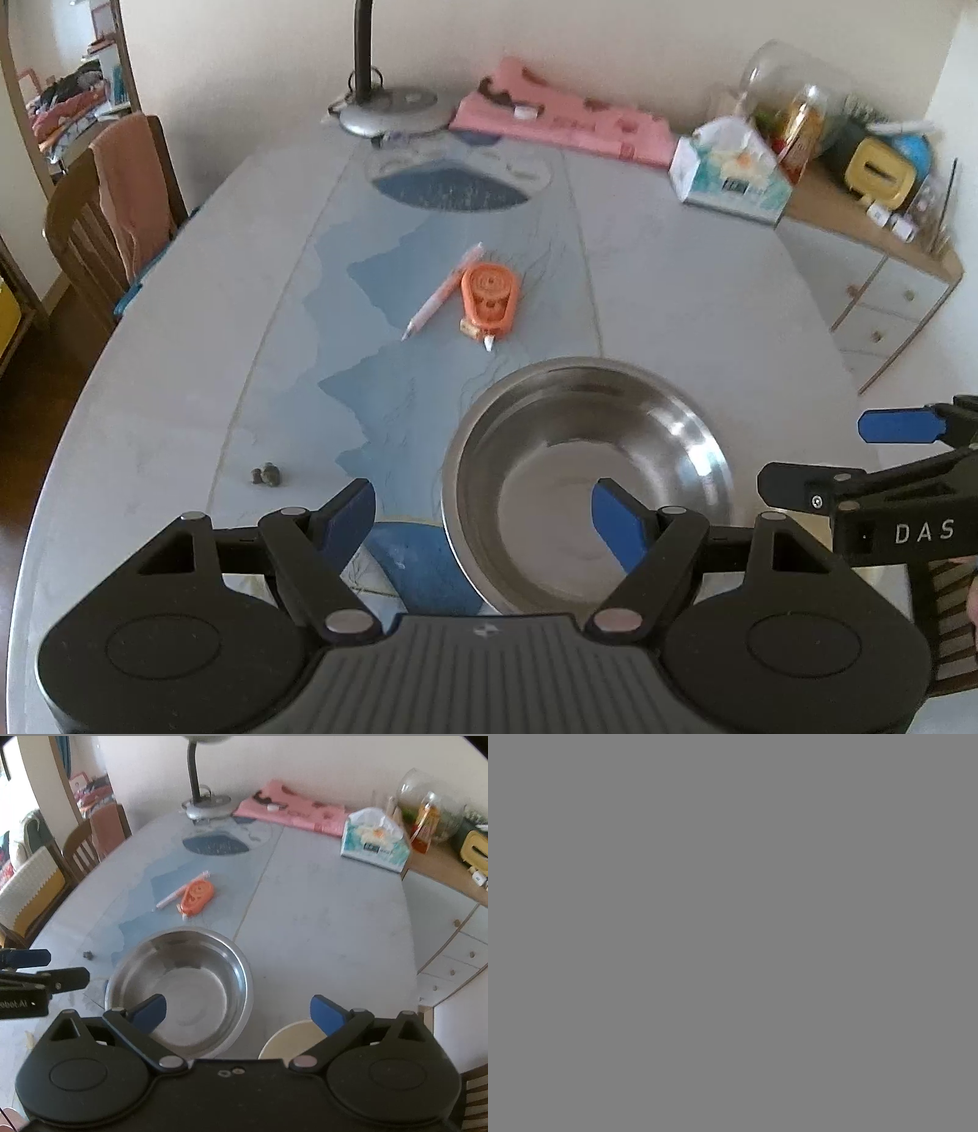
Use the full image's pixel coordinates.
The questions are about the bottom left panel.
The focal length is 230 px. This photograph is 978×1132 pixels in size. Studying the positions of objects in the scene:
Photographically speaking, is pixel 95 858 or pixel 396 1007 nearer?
pixel 396 1007

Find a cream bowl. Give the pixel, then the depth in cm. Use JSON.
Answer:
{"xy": [292, 1041], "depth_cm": 22.2}

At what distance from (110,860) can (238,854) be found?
1.234 ft

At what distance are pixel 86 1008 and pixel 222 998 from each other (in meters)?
0.233

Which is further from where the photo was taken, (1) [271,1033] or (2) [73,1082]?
(1) [271,1033]

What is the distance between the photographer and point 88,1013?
0.975ft

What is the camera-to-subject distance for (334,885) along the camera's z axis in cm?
41.9

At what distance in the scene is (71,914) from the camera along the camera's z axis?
436 mm

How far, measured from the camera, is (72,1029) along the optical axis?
2.67 inches

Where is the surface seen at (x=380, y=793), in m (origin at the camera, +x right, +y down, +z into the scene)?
(0.493, -0.525, 0.549)

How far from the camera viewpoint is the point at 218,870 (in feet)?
1.529

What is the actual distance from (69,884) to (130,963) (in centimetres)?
197.6

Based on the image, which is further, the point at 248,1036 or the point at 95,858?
the point at 95,858

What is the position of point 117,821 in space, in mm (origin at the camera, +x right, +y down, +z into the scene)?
(-614, -614, 901)

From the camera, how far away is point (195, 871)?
1.546 feet

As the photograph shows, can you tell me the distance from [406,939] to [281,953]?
0.246 metres

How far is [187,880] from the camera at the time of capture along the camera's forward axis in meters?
0.455

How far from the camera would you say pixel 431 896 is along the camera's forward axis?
447 millimetres
